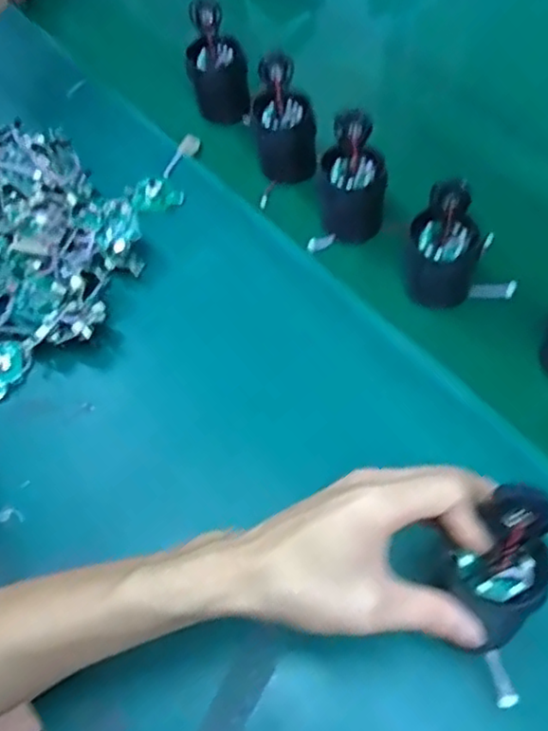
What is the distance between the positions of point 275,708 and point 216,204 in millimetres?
405

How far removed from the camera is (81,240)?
0.54 metres

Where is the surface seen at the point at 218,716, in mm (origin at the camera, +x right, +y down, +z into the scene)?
(-32, 207, 399)

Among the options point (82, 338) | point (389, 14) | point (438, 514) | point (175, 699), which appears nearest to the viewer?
point (438, 514)

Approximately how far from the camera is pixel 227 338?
56.3 centimetres

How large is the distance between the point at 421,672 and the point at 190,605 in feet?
0.54

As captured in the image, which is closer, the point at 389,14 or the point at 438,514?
the point at 438,514

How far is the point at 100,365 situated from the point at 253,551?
262 millimetres

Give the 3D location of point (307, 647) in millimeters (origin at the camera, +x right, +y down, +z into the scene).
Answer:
(21, 174, 413)

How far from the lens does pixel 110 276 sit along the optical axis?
55.3cm

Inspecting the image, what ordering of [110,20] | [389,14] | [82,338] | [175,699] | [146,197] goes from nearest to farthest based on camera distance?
[175,699] < [82,338] < [146,197] < [389,14] < [110,20]

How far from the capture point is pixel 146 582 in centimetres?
33.4

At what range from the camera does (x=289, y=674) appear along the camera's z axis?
0.41 m

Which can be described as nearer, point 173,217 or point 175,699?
point 175,699

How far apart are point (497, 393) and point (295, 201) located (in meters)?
0.25

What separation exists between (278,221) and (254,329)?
101 mm

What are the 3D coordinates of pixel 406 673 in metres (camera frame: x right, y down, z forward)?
(0.080, 0.186, 0.401)

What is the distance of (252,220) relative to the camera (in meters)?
0.58

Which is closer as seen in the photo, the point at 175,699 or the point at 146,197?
the point at 175,699

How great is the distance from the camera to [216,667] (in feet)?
1.36

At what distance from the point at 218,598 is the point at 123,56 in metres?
1.38

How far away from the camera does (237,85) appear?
62.8cm

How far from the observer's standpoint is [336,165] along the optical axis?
53.8 cm
